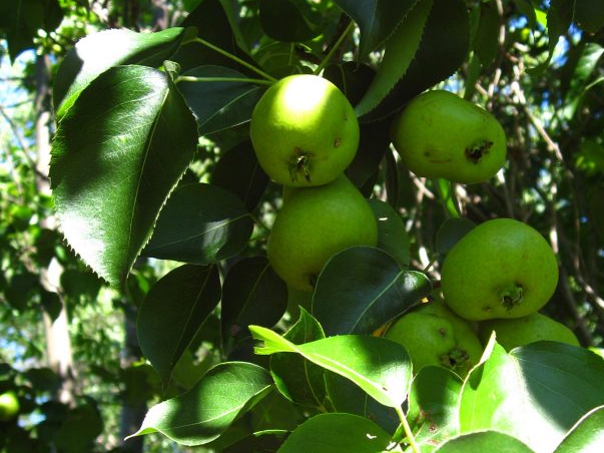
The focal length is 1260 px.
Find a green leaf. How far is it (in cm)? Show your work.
Location: (118, 165)
Edge pixels: (93, 268), (142, 67)
Span in the image = sqrt((142 - 93)^2 + (268 - 67)^2) = 207 px
Actual span: about 7.1 cm
Depth = focal length * actual span / span in the image = 1260 * 7.1 / 207 = 43.2 cm
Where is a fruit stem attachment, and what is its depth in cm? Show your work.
Location: (231, 56)
Edge pixels: (194, 38), (273, 79)
Span in the image = sqrt((273 - 194)^2 + (79 - 38)^2) = 89 px
Actual span: about 3.5 cm
Depth = focal length * actual span / span in the image = 1260 * 3.5 / 89 = 49.6 cm
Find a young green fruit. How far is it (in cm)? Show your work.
Location: (499, 271)
Edge pixels: (441, 288), (555, 256)
Span in the image = sqrt((555 - 441)^2 + (288 - 256)^2) = 118 px
Actual span: about 4.4 cm
Depth = focal length * actual span / span in the image = 1260 * 4.4 / 118 = 47.0 cm
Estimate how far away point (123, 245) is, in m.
0.43
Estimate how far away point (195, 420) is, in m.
0.42
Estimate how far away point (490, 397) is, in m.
0.39
